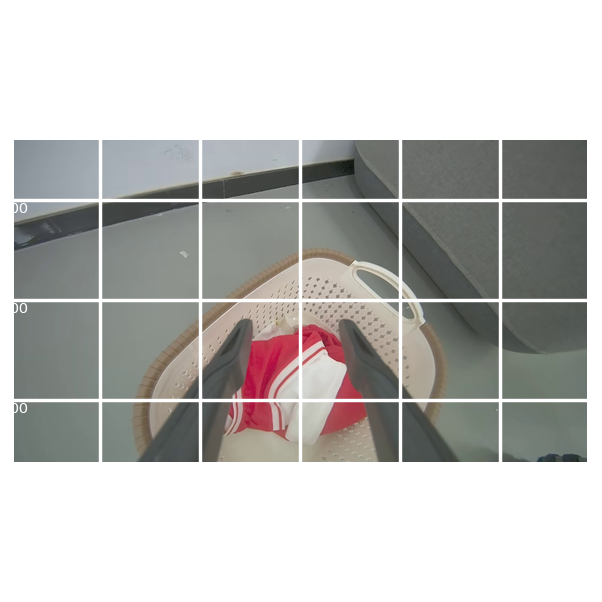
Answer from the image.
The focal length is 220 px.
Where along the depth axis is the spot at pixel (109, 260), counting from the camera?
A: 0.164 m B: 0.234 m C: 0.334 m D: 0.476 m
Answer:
C
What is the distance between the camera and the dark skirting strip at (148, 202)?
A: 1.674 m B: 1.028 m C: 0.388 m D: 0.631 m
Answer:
C
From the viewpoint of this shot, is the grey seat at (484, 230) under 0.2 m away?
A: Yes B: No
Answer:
B
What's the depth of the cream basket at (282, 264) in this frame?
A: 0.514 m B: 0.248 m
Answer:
B
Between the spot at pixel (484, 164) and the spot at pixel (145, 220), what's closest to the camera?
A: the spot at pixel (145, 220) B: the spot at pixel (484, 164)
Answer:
B
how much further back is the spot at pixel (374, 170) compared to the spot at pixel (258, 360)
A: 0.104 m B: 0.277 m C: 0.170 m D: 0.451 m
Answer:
C
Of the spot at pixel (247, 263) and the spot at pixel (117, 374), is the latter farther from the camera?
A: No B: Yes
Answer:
A
